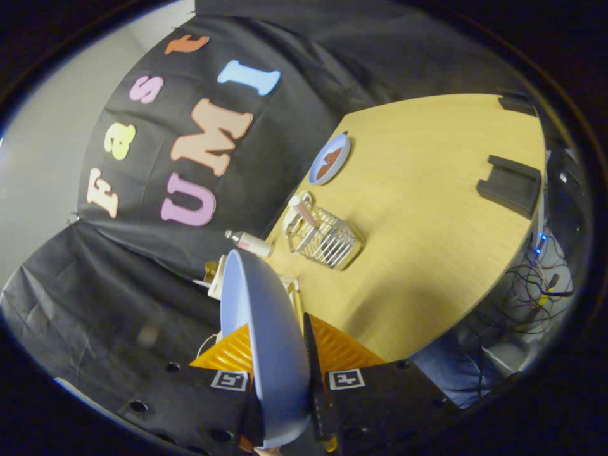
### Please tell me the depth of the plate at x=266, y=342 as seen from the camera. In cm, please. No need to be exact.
~7 cm

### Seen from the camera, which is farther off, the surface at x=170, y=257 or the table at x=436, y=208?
the surface at x=170, y=257

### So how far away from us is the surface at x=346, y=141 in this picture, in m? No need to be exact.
~0.59 m

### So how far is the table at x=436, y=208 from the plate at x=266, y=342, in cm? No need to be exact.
~28 cm

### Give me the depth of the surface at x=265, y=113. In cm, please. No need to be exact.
~81 cm

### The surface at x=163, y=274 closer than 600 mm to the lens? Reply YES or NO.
NO

